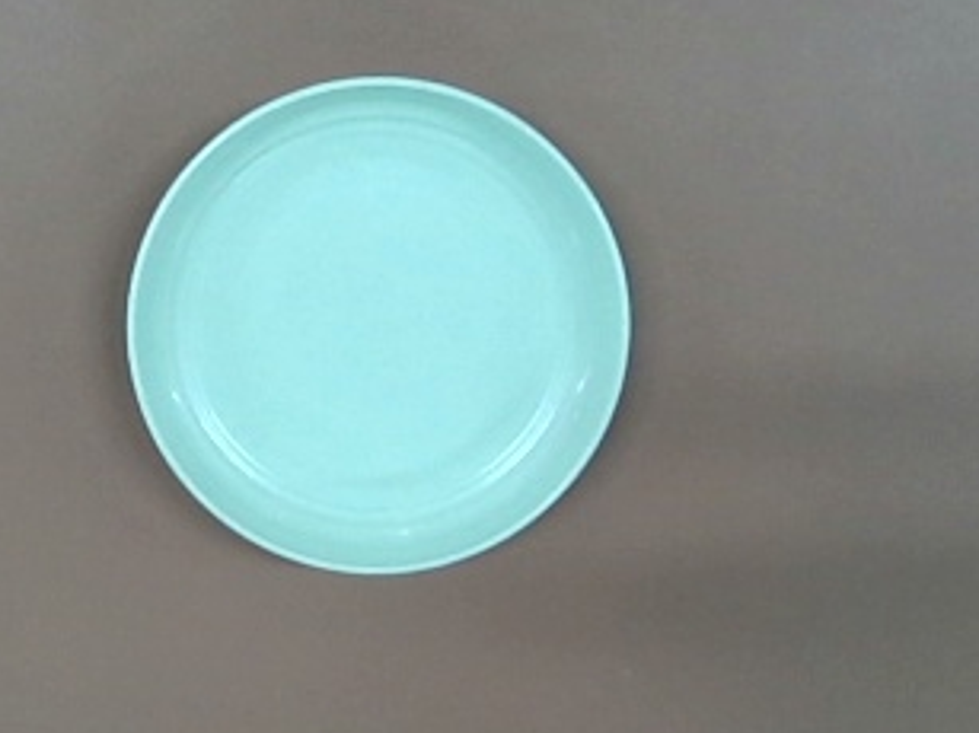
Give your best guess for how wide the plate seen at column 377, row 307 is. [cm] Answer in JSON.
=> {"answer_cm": 19.8}
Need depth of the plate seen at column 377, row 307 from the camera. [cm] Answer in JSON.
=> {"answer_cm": 50.6}
